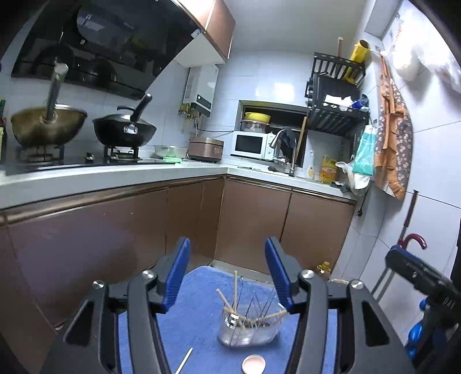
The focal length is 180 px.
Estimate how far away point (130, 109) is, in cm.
67.4
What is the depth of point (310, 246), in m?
1.050
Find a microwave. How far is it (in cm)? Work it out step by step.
Position in the image: (247, 144)
Endpoints: (251, 158), (254, 132)
Span in the image = sqrt((254 - 251)^2 + (158 - 132)^2) = 26 px
True span: about 24.7 cm
Depth = focal length * true span / span in the image = 180 * 24.7 / 26 = 171.0 cm
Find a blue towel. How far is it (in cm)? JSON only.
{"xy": [191, 324], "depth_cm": 34.9}
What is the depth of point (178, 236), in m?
0.762
